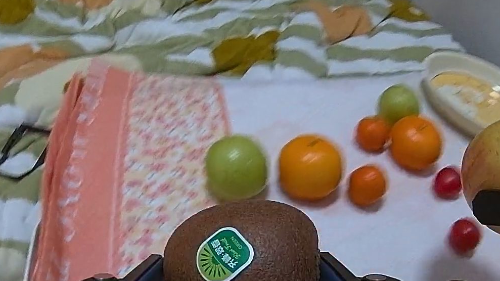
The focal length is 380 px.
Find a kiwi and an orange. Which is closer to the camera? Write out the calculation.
Kiwi: at (241, 262), depth: about 12.8 cm
Orange: at (312, 162), depth: about 30.9 cm
Compare the depths: 12.8 < 30.9
Closer: kiwi
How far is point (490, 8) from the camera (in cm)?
96.2
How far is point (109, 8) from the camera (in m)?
0.939
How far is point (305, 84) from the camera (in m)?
0.468
